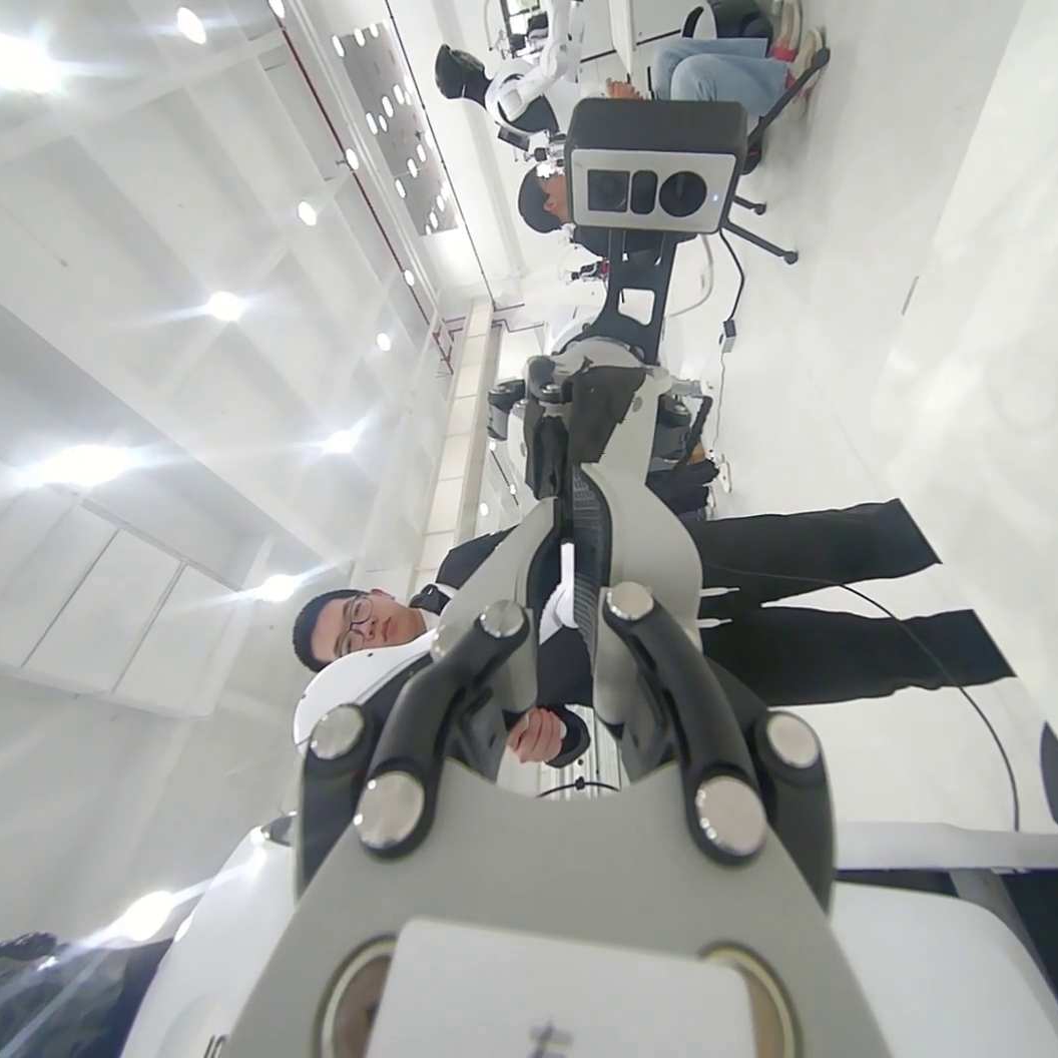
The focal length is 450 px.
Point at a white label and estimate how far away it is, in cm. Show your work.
Pixel: (466, 990)
Endpoints: (386, 988), (745, 988)
Size in pixels = 745 - 386 = 359 px
Real size ≈ 3.7 cm
Depth = focal length · real size / size in pixels = 450 · 3.7 / 359 = 4.6 cm
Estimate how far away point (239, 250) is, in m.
3.99
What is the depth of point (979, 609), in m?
0.32
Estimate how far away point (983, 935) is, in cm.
29.2
